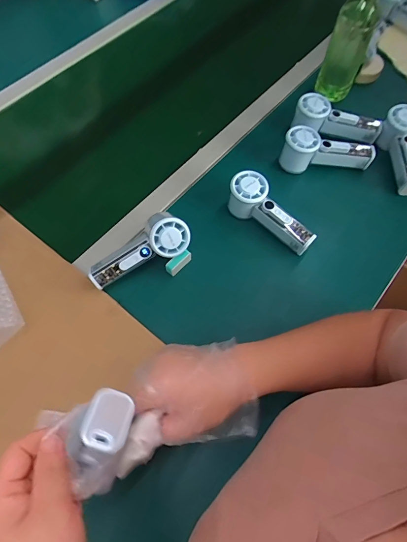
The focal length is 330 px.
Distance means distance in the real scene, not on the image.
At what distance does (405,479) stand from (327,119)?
55.0 cm

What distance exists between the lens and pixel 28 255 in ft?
1.677

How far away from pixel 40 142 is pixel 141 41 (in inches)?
20.56

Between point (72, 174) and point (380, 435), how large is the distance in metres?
1.448

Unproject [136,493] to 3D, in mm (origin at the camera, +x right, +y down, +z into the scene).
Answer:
(-83, 277, 413)

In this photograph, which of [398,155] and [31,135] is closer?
[398,155]

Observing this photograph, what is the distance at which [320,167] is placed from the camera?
1.924 feet

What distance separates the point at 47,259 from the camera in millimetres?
503

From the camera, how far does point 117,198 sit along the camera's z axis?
157.2cm

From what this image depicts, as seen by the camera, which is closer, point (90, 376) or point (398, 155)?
point (90, 376)

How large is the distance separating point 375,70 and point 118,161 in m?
1.066

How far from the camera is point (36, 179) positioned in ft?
4.325

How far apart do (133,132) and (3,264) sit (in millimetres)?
1032

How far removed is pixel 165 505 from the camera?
16.03 inches

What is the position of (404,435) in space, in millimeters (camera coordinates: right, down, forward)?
(138, 113, 228)

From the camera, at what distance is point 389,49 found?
2.536 feet

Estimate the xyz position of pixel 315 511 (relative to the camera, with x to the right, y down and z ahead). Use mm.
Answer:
(76, 165, 227)

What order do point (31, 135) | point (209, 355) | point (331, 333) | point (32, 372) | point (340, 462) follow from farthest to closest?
1. point (31, 135)
2. point (32, 372)
3. point (331, 333)
4. point (209, 355)
5. point (340, 462)

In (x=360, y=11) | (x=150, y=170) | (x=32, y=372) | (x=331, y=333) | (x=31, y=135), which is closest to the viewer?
(x=331, y=333)

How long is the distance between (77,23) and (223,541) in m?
1.146

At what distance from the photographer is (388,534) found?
0.197 m

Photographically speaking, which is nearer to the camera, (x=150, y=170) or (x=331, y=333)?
(x=331, y=333)

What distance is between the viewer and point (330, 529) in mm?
215
